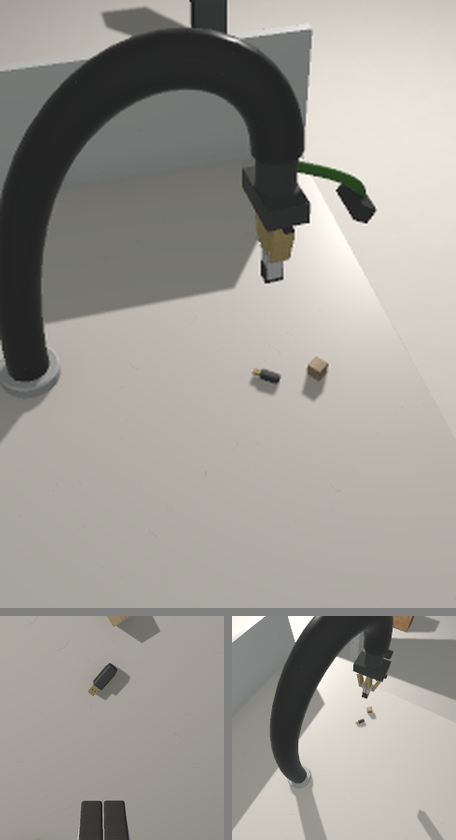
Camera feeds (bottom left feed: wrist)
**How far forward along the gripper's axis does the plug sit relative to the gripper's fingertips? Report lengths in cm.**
19.1 centimetres.

